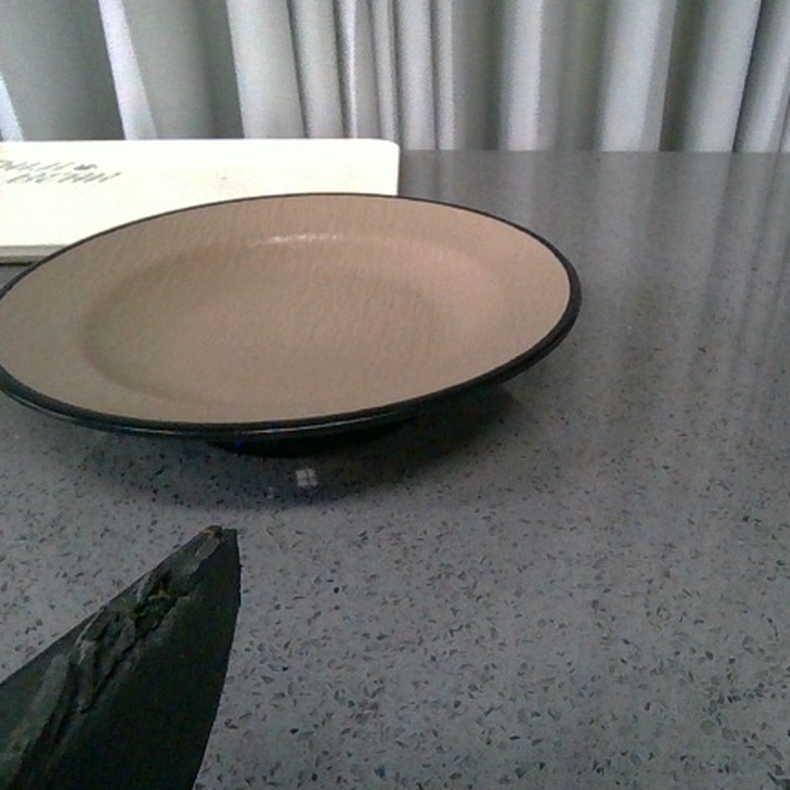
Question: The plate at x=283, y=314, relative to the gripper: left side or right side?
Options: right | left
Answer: left

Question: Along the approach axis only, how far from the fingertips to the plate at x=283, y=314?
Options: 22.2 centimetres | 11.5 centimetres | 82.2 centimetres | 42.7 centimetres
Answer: 22.2 centimetres

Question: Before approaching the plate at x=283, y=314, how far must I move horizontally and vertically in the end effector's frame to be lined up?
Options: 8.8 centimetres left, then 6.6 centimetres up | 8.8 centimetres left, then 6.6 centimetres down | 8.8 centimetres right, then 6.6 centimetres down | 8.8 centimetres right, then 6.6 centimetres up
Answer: 8.8 centimetres left, then 6.6 centimetres down

